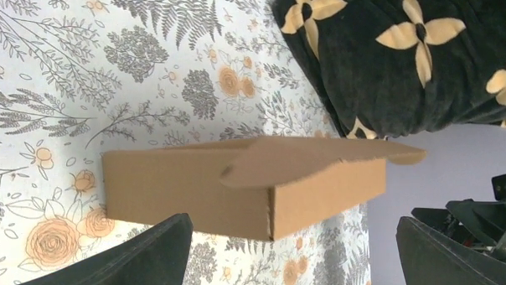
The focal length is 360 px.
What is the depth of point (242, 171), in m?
0.20
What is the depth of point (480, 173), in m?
0.86
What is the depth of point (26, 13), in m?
0.28
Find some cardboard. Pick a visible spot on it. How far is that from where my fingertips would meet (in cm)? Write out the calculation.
Where the fingertips would meet: pixel (295, 221), depth ~ 14.9 cm
Cardboard: pixel (233, 197), depth ~ 25.2 cm
Ahead = object depth - fingertip depth = 25.2 - 14.9 = 10.3 cm
Right of the fingertips ~ -4.5 cm
Down from the fingertips ~ -0.4 cm
Straight-line distance = sqrt(ahead**2 + right**2 + down**2) = sqrt(10.3**2 + (-4.5)**2 + (-0.4)**2) = 11.2 cm
